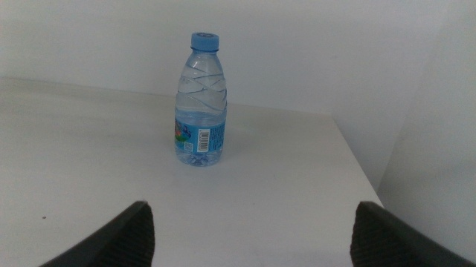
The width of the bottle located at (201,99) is 64 millimetres.
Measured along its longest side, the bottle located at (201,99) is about 171 millimetres.
